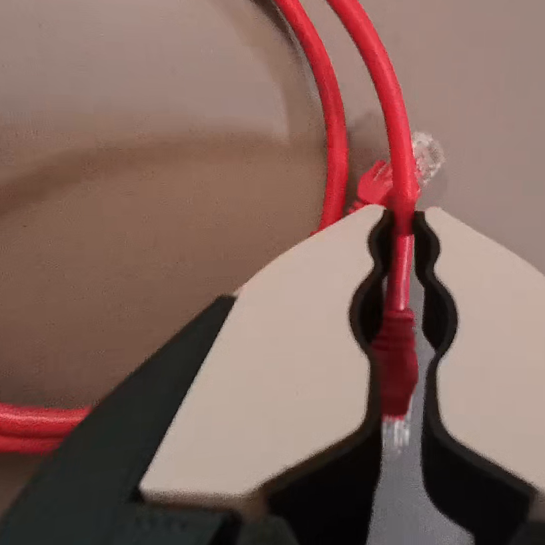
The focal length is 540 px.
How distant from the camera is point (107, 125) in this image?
0.534ft

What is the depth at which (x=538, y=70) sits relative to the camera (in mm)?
157

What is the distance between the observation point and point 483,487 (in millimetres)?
66

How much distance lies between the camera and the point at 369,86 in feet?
0.523

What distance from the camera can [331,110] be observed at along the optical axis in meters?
0.155

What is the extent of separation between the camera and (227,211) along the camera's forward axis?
0.161m

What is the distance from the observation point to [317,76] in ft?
0.510
